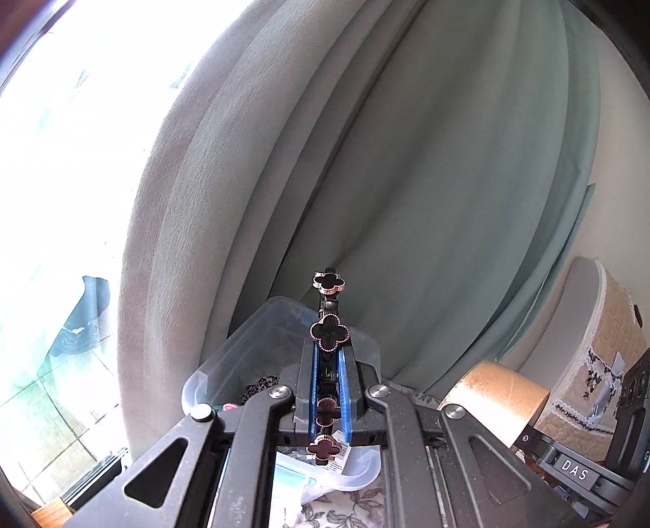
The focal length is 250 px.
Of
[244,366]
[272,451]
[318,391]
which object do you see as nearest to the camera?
[272,451]

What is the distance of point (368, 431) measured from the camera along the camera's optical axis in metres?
0.07

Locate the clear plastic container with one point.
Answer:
[228,358]

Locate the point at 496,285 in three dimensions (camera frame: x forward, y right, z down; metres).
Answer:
(0.436, 0.363, 0.014)

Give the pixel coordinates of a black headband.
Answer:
[329,331]

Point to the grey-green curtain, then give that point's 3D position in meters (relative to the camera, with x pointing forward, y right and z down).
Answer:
(406, 163), at (0.422, 0.158, -0.221)

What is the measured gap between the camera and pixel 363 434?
0.07m

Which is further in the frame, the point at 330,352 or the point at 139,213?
the point at 139,213

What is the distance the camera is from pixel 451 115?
0.36 metres

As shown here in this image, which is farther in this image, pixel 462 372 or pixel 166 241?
pixel 462 372

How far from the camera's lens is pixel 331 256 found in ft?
1.67

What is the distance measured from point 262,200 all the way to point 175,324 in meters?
0.15

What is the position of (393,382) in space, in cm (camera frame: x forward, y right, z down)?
(58.3, 17.8, 26.6)

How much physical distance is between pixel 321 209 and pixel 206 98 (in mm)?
351

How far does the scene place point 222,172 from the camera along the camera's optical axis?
0.17 m

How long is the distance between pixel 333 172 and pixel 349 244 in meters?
0.15

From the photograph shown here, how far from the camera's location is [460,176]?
0.40 meters

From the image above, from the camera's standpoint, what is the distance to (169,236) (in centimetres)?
16.8

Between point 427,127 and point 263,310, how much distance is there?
1.475 ft

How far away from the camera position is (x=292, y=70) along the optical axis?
0.15 metres
